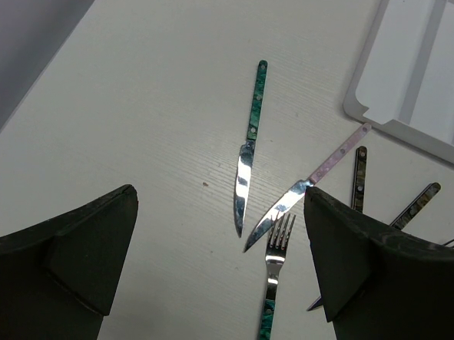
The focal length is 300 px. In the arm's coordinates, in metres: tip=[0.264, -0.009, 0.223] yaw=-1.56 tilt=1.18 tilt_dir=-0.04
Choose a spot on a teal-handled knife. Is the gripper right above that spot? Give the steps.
Teal-handled knife: pixel (246, 153)
Going straight down, the gripper lands at: (202, 225)
Gap right in the picture ≈ 0.053 m
Gap up in the picture ≈ 0.088 m
Picture right, in the arm's axes = (cos(yaw), sin(yaw)) = (cos(-1.56), sin(-1.56)) = (0.011, -1.000)
Picture up, in the arm's axes = (-sin(yaw), cos(yaw)) = (1.000, 0.011)
Move = gap right × picture right + gap up × picture up = 0.053 × (0.011, -1.000) + 0.088 × (1.000, 0.011) = (0.089, -0.052) m
Goal = tip + move = (0.264, -0.009) + (0.089, -0.052) = (0.353, -0.061) m
Distance to move = √(0.089² + (-0.052)²) = 0.103 m
Lined up (within 0.02 m)? 0.103 ≥ 0.02, so no
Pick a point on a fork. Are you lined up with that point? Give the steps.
Fork: pixel (279, 234)
Going straight down, the gripper lands at: (202, 225)
Gap right in the picture ≈ 0.092 m
Gap up in the picture ≈ -0.010 m
Picture right, in the arm's axes = (cos(yaw), sin(yaw)) = (cos(-1.56), sin(-1.56)) = (0.011, -1.000)
Picture up, in the arm's axes = (-sin(yaw), cos(yaw)) = (1.000, 0.011)
Move = gap right × picture right + gap up × picture up = 0.092 × (0.011, -1.000) + (-0.010) × (1.000, 0.011) = (-0.009, -0.092) m
Goal = tip + move = (0.264, -0.009) + (-0.009, -0.092) = (0.255, -0.101) m
Distance to move = √((-0.009)² + (-0.092)²) = 0.092 m
Lined up (within 0.02 m)? 0.092 ≥ 0.02, so no
